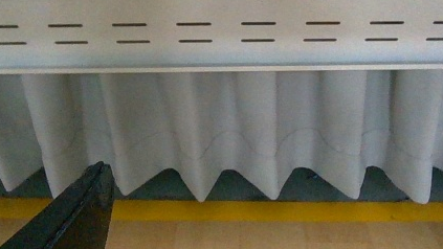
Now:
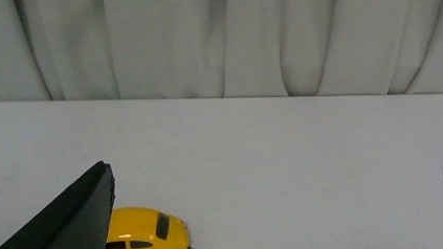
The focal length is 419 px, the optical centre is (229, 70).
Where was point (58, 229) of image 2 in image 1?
on the gripper
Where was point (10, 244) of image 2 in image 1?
on the gripper
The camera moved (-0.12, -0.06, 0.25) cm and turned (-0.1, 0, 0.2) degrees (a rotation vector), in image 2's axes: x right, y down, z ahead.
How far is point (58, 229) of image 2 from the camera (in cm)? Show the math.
Same point in image 1: it moves with the camera, so can't triangulate
Estimated depth ≈ 7.5 cm
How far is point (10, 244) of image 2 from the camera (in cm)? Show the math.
Same point in image 1: it moves with the camera, so can't triangulate
Estimated depth ≈ 7.2 cm
